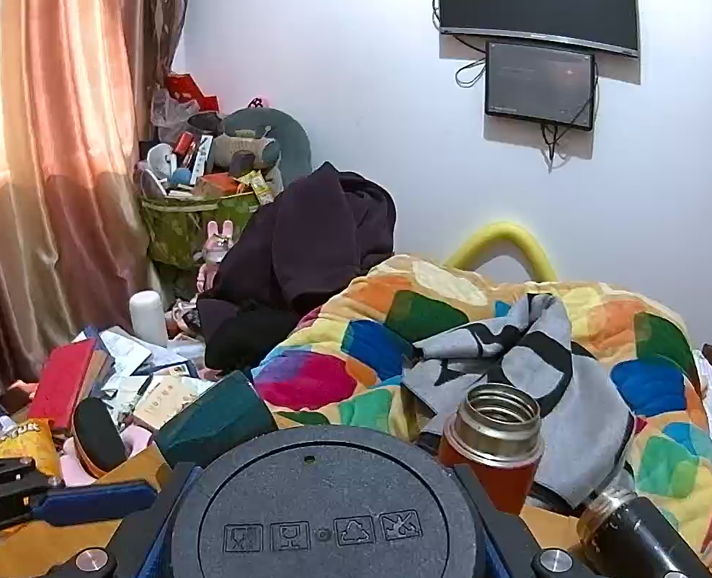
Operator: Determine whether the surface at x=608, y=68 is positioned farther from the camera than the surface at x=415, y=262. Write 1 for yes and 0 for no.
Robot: 1
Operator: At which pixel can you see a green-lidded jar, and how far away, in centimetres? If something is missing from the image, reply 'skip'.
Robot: skip
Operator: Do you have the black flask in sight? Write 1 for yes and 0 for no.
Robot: 1
